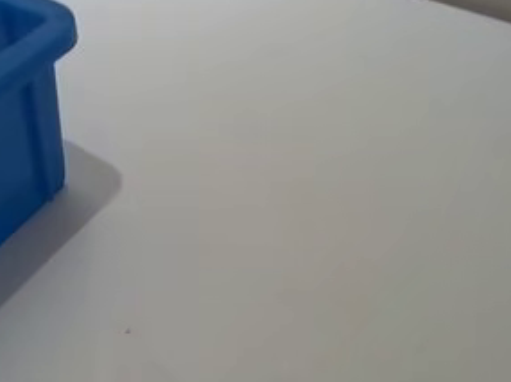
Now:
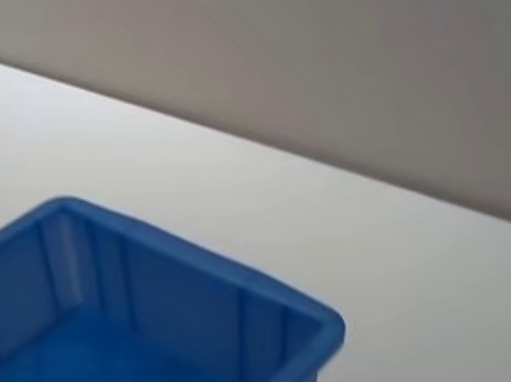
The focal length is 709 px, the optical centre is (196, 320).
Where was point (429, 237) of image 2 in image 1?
out of view
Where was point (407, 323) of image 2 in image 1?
[196, 71]
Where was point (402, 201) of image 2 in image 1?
out of view
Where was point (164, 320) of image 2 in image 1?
out of view
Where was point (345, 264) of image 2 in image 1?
[132, 13]
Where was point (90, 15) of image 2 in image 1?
out of view
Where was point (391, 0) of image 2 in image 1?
out of view
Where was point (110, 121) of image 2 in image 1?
out of view
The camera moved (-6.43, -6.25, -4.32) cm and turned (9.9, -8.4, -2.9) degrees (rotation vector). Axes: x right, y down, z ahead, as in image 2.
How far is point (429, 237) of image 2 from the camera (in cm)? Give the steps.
Same point in image 1: out of view, so can't triangulate
Depth by eye ≈ 46.3 cm
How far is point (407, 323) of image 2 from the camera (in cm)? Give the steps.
Same point in image 1: (196, 71)
Lens distortion: small
With the camera's turn undone = (196, 71) rotated by (-9.9, 8.4, 2.9) degrees = (308, 203)
Shift in y = 203 - 323 = -120 px
Pixels from centre = 203 - 320 = -117 px
Depth = (focal length · move down - pixels from centre · move ahead) / shift = (709 · (-6.25) - (-117) · (-4.32)) / (-120) = (-4431.25 - 505.44) / (-120) = -4936.69 / (-120) = 41.1 cm
